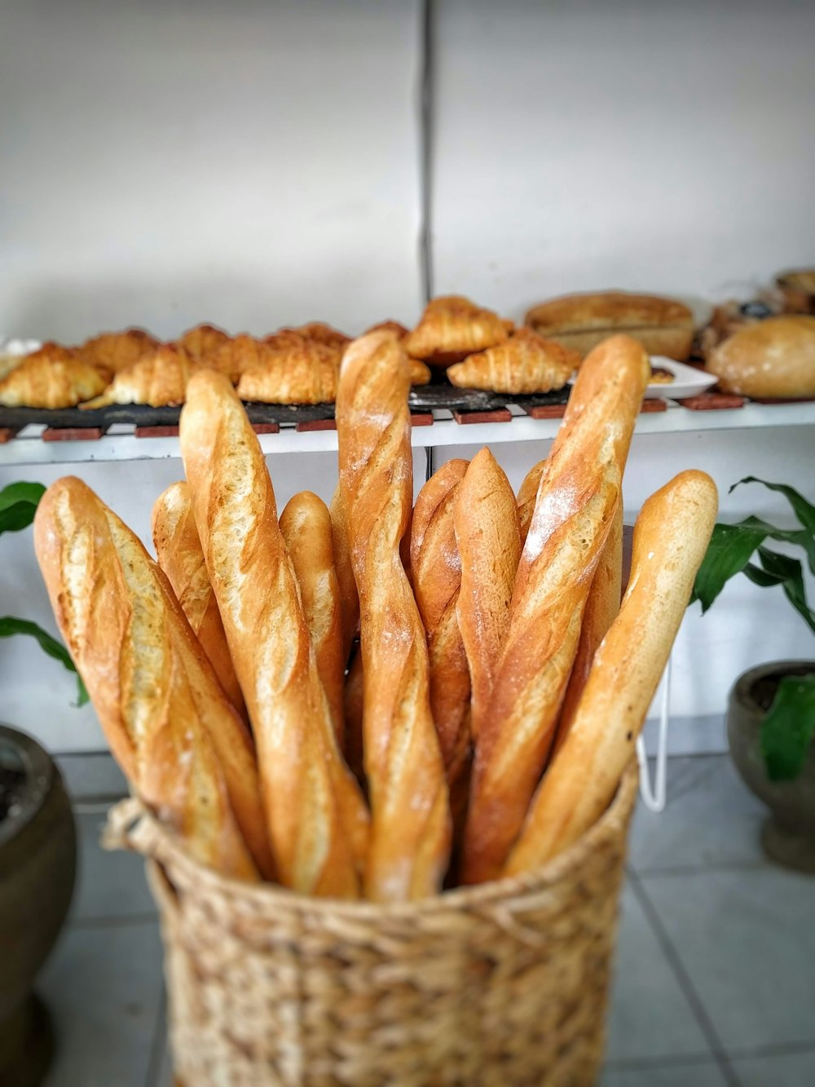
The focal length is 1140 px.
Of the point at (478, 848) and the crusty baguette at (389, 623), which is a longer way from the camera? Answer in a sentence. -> Between the point at (478, 848) and the crusty baguette at (389, 623), the greater distance from the camera belongs to the crusty baguette at (389, 623).
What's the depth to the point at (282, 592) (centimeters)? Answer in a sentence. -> The point at (282, 592) sits 77.1 centimeters from the camera.
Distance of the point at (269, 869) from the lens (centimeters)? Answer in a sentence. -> In this image, the depth of the point at (269, 869) is roughly 66.8 centimeters.
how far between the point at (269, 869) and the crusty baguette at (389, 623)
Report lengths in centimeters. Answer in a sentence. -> The distance from the point at (269, 869) to the crusty baguette at (389, 623) is 19.1 centimeters.
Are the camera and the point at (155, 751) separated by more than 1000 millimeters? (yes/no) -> No.
